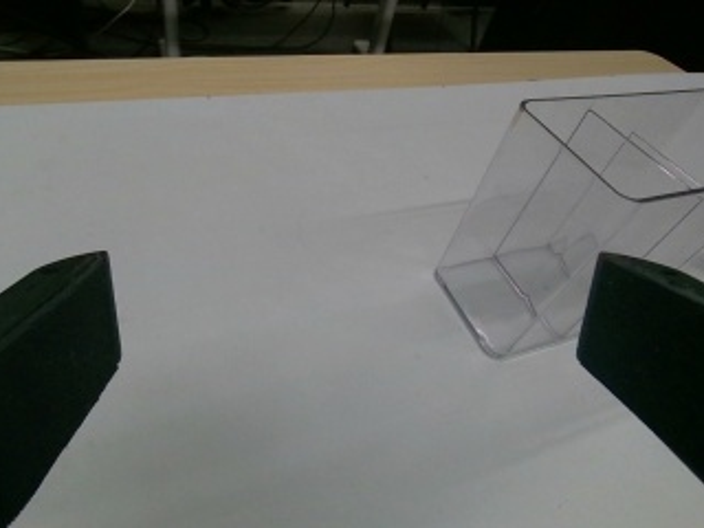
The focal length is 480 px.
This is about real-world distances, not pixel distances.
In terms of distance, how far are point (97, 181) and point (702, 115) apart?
31.3 cm

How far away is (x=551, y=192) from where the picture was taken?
0.187 m

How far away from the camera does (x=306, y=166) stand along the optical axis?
303 mm

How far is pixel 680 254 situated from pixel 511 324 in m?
0.075

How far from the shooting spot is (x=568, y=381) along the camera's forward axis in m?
0.235

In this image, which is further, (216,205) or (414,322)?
(216,205)

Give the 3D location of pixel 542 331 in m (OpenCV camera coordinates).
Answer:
(0.089, 0.032, 0.232)

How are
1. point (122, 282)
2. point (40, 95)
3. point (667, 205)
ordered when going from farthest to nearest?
point (40, 95)
point (122, 282)
point (667, 205)

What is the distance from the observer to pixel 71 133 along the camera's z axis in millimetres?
278

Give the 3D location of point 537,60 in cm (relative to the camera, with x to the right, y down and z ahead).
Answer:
(20.4, -22.4, 54.0)

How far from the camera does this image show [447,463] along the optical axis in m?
0.196

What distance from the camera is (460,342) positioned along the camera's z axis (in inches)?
9.36

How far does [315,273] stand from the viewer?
247mm

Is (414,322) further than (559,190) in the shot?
Yes

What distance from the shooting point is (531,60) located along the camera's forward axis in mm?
537

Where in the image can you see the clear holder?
[599, 240]

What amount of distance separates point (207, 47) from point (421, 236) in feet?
5.304

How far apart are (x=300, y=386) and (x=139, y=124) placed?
0.205 m
